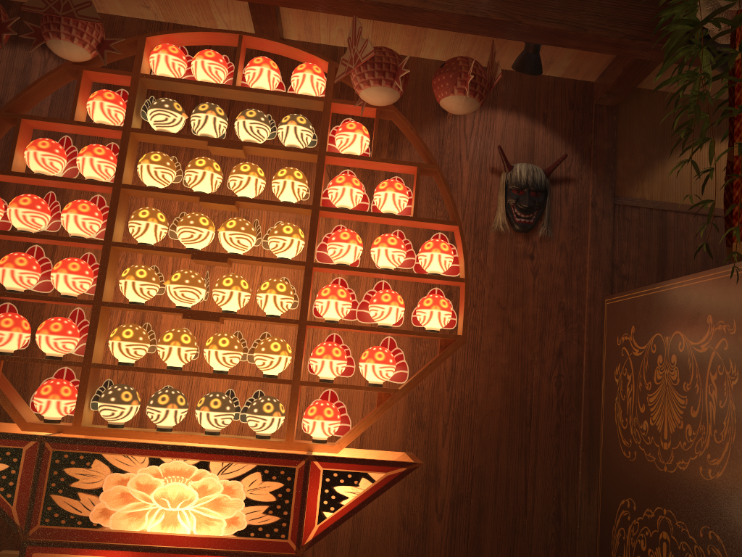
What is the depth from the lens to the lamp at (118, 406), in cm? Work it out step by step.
Opposite edges: (100, 386), (132, 418)
Real size parallel to the image plane ≈ 16.2 cm
Apparent size = √((132 - 100)² + (418 - 386)²) = 45 px
Focal length ≈ 640 px
Depth = focal length · real size / apparent size = 640 · 16.2 / 45 = 230.4 cm
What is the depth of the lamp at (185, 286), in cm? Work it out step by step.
Opposite edges: (164, 283), (207, 283)
Real size parallel to the image plane ≈ 15.9 cm
Apparent size = 207 - 164 = 43 px
Depth = focal length · real size / apparent size = 640 · 15.9 / 43 = 236.7 cm
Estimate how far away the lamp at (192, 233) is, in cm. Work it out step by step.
Opposite edges: (168, 230), (215, 230)
Real size parallel to the image plane ≈ 17.9 cm
Apparent size = 215 - 168 = 47 px
Depth = focal length · real size / apparent size = 640 · 17.9 / 47 = 243.7 cm
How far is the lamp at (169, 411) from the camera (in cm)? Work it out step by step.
Opposite edges: (151, 421), (182, 392)
Real size parallel to the image plane ≈ 15.1 cm
Apparent size = √((182 - 151)² + (421 - 392)²) = 42 px
Depth = focal length · real size / apparent size = 640 · 15.1 / 42 = 230.1 cm
